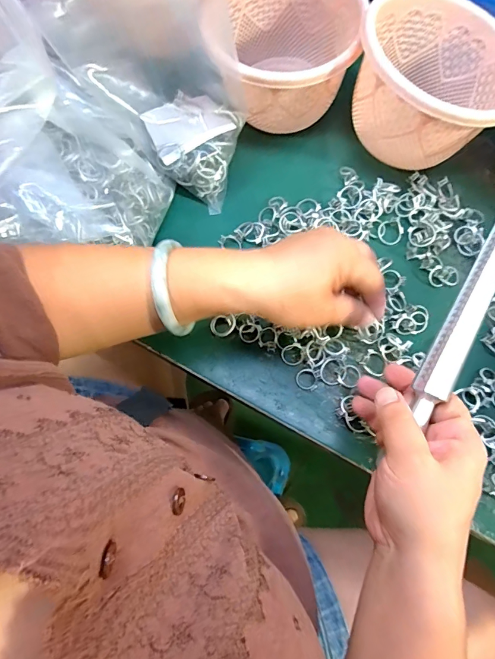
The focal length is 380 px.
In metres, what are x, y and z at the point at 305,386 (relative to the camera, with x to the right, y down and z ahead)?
(0.050, 0.049, 0.318)

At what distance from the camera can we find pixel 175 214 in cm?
38.5

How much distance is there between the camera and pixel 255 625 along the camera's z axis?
0.160 meters

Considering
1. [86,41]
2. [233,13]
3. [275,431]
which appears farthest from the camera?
[275,431]

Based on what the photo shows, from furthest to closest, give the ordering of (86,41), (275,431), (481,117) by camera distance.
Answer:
1. (275,431)
2. (86,41)
3. (481,117)

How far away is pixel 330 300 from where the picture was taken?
0.258 metres

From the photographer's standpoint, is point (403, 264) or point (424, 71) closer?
point (403, 264)

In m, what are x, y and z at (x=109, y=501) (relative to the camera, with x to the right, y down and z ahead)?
(-0.055, 0.069, 0.148)

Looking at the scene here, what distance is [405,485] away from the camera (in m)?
0.202

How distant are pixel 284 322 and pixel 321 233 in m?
0.067

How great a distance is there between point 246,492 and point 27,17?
37.4cm

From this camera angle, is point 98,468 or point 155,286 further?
point 155,286

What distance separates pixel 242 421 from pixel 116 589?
943 millimetres

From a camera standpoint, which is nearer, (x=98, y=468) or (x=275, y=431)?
(x=98, y=468)

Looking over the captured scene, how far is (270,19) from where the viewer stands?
0.419m

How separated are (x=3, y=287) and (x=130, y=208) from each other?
5.79 inches

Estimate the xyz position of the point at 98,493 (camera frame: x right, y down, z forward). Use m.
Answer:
(-0.059, 0.065, 0.148)

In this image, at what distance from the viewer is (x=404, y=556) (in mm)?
200

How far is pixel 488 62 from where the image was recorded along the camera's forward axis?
1.194 ft

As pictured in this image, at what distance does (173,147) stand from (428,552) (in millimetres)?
373

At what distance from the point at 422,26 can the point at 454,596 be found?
47.3cm

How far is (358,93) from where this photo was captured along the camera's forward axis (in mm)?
358

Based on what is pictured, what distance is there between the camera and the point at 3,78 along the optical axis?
0.959ft
